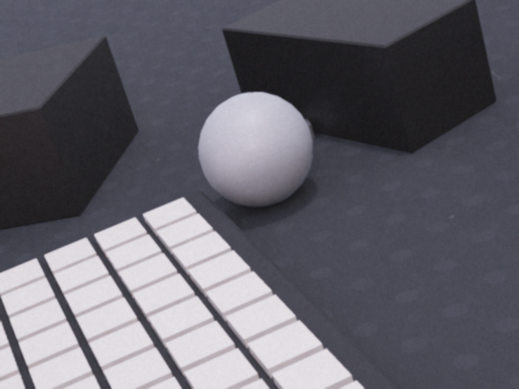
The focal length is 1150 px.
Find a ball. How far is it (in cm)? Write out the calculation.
Pixel: (255, 149)
Endpoints: (255, 92), (255, 207)
Size in pixels = 207 − 92 = 115 px
True size ≈ 4.2 cm
Depth = focal length × true size ÷ size in pixels = 1150 × 4.2 ÷ 115 = 42.0 cm
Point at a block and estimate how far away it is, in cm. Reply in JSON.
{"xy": [368, 66], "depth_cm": 43.8}
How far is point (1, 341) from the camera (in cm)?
35.9
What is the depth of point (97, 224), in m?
0.467
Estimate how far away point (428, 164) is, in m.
0.429
